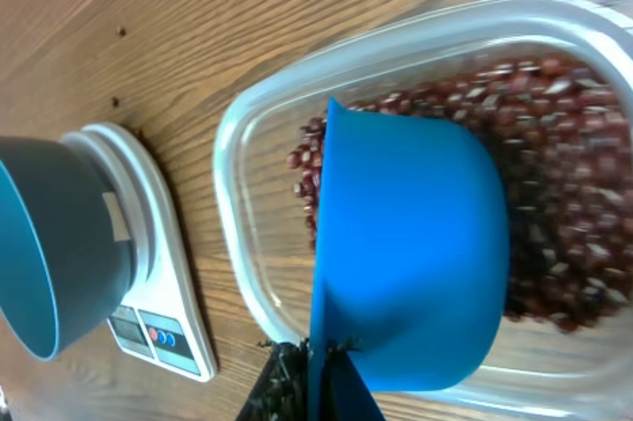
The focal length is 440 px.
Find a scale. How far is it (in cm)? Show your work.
Position in the image: (155, 322)
Edge pixels: (103, 124), (169, 369)
Apparent size = sqrt((169 - 103)^2 + (369 - 124)^2) = 254 px
True size: about 21.6 cm
Distance = focal length * true size / apparent size = 440 * 21.6 / 254 = 37.4 cm
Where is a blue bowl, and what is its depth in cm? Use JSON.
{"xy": [56, 260], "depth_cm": 26.0}
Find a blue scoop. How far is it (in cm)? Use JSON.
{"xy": [411, 270], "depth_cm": 10.5}
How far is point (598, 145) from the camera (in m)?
0.12
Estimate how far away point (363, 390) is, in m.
0.07
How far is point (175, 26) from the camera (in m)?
0.29
